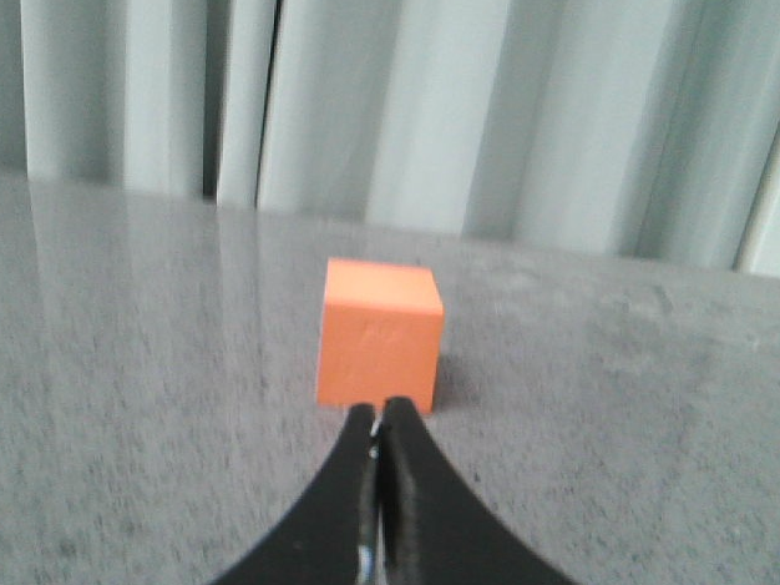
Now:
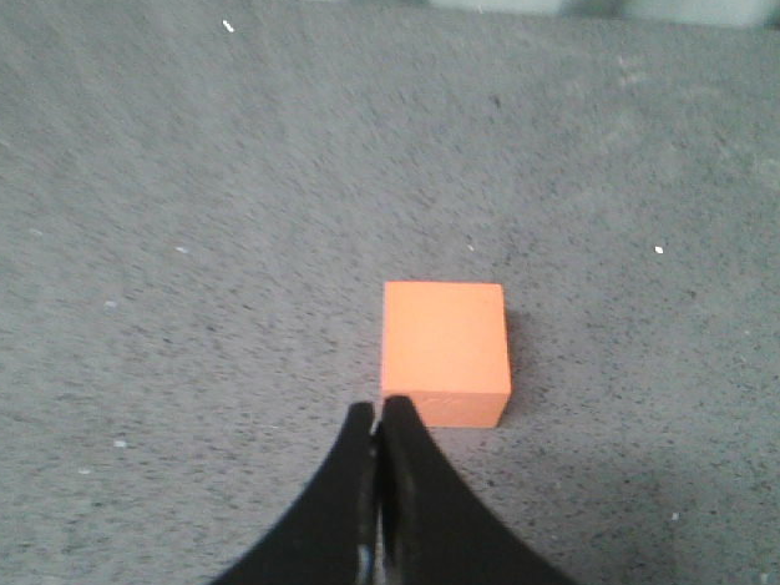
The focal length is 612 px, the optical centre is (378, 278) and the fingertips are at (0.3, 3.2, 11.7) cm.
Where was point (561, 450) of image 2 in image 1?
[500, 432]
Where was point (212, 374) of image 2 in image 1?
[140, 367]
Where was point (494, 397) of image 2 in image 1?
[429, 321]
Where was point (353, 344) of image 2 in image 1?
[288, 358]
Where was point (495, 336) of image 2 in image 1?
[428, 291]
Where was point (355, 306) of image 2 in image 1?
[292, 336]
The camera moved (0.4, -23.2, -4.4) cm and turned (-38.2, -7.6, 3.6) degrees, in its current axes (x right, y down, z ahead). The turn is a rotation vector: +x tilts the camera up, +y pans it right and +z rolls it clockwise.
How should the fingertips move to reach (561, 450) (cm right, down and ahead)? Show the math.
In image 1: (500, 432)
Lens distortion: small
With the camera's turn undone = (500, 432) rotated by (38.2, 7.6, -3.6) degrees = (598, -11)
Shift in y = -11 - 450 = -461 px
Pixels from centre = -11 - 278 = -289 px
Depth = (focal length * move down - pixels from centre * move ahead) / shift = (612 * (-23.2) - (-289) * (-4.4)) / (-461) = (-14198.4 - 1271.6) / (-461) = -15470 / (-461) = 33.6 cm
Right of the camera = (x - centre x) * depth / focal length = (561 - 378) * 33.6 / 612 = 10.0 cm
Down from the camera = (y - centre y) * depth / focal length = (450 - 278) * 33.6 / 612 = 9.4 cm
From the fingertips = (right, down, depth) - fingertips = (10.0, 9.4, 33.6) - (0.3, 3.2, 11.7) = (9.7, 6.2, 21.9) cm
Between the fingers? no
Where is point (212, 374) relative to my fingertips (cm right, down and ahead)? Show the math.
In image 1: (140, 367)
Lens distortion: small
With the camera's turn undone = (140, 367) rotated by (38.2, 7.6, -3.6) degrees = (200, -54)
Shift in y = -54 - 374 = -428 px
Pixels from centre = -54 - 278 = -332 px
Depth = (focal length * move down - pixels from centre * move ahead) / shift = (612 * (-23.2) - (-332) * (-4.4)) / (-428) = (-14198.4 - 1460.8) / (-428) = -15659.2 / (-428) = 36.6 cm
Right of the camera = (x - centre x) * depth / focal length = (212 - 378) * 36.6 / 612 = -9.9 cm
Down from the camera = (y - centre y) * depth / focal length = (374 - 278) * 36.6 / 612 = 5.7 cm
From the fingertips = (right, down, depth) - fingertips = (-9.9, 5.7, 36.6) - (0.3, 3.2, 11.7) = (-10.2, 2.5, 24.9) cm
Between the fingers? no
